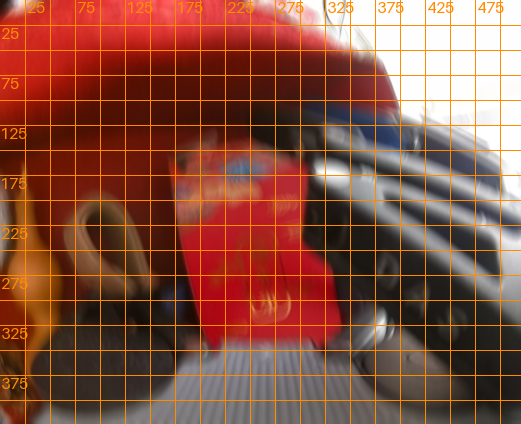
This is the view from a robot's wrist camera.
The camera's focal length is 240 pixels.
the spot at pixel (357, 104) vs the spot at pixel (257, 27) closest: The spot at pixel (257, 27)
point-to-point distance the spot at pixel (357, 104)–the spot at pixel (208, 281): 13 cm
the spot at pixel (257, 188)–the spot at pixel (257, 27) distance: 8 cm
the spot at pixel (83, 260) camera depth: 9 cm
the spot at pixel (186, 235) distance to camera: 12 cm
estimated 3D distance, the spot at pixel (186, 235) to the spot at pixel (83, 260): 6 cm
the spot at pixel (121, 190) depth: 14 cm
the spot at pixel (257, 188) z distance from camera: 13 cm
